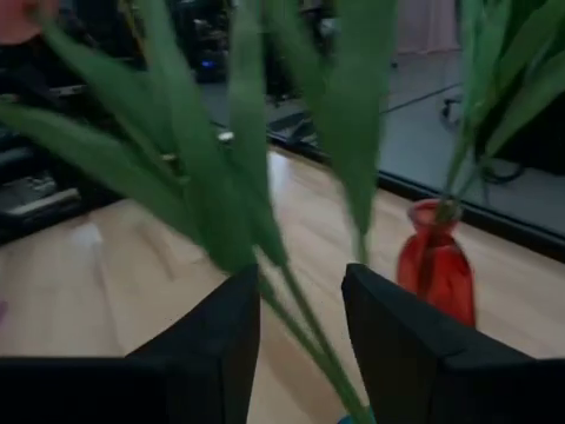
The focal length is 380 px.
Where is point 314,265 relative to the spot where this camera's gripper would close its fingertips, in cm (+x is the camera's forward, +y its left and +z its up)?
(31.4, -2.9, -4.0)

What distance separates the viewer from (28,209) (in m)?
0.706

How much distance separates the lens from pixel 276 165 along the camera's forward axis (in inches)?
27.42

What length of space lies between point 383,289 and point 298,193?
0.497m

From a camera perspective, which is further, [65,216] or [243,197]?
[65,216]

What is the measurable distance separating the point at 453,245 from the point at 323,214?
24.0 cm

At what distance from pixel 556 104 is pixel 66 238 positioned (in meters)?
2.247

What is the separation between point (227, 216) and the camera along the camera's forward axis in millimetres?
114

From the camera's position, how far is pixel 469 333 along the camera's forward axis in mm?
67

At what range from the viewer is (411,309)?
76mm

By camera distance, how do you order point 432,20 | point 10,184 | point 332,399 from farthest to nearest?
1. point 432,20
2. point 10,184
3. point 332,399

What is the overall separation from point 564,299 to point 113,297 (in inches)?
17.70

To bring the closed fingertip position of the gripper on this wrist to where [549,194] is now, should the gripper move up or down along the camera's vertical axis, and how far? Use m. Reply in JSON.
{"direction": "up", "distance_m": 0.101}

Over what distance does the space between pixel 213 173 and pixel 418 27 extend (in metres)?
5.765

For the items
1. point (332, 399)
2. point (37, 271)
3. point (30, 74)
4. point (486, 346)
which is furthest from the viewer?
point (37, 271)

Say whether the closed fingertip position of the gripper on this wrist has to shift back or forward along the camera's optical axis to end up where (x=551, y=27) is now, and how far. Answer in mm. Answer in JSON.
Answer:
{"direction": "forward", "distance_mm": 56}

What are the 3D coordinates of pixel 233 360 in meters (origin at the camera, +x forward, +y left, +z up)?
(0.065, 0.008, -0.025)

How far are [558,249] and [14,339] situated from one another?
0.566 meters

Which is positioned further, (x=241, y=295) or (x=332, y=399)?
(x=332, y=399)

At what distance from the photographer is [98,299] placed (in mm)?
441

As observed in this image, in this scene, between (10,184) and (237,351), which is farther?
(10,184)

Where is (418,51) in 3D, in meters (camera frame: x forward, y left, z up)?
(5.208, -1.833, 2.174)

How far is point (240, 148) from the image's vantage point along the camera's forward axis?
115 mm

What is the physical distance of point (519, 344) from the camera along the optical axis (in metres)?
0.296

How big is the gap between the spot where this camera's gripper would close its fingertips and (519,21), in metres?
0.160

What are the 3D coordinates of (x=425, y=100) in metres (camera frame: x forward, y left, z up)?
(3.495, -1.291, 1.008)

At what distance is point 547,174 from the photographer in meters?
2.018
